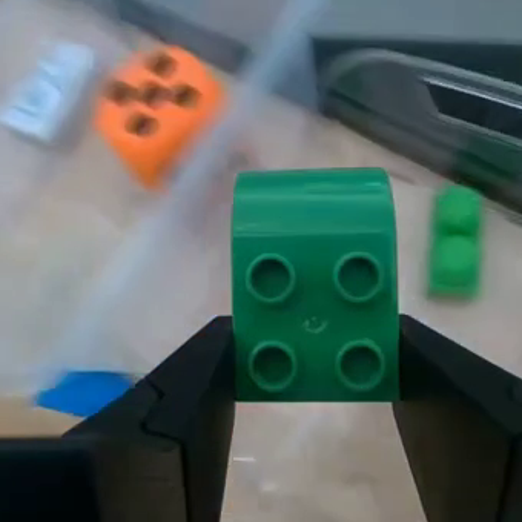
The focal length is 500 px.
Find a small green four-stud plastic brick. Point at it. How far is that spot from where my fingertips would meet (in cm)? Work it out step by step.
Where the fingertips would meet: pixel (308, 334), depth ≈ 10.9 cm
Small green four-stud plastic brick: pixel (313, 261), depth ≈ 9.0 cm
Forward = object depth − fingertip depth = 9.0 − 10.9 = -1.9 cm
Right of the fingertips ≈ -0.1 cm
Down from the fingertips ≈ -1.6 cm
Distance = √(forward² + right² + down²) = √((-1.9)² + (-0.1)² + (-1.6)²) = 2.5 cm
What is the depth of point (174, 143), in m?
0.31
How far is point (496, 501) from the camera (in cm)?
6.2
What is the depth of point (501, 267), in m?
0.31
